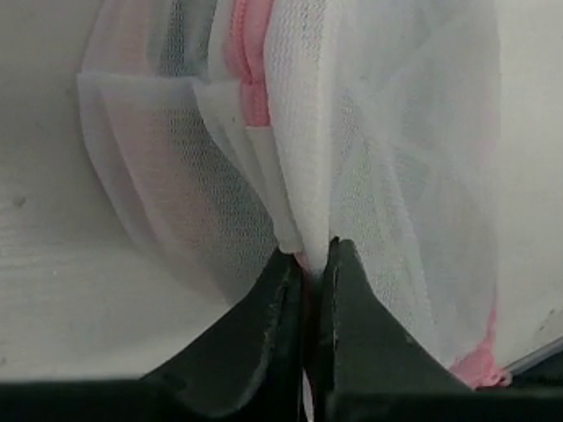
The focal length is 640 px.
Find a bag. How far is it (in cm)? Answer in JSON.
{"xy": [290, 74], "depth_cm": 12.5}
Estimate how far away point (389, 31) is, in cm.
18.6
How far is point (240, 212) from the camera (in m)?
0.163
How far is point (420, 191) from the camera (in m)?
0.204
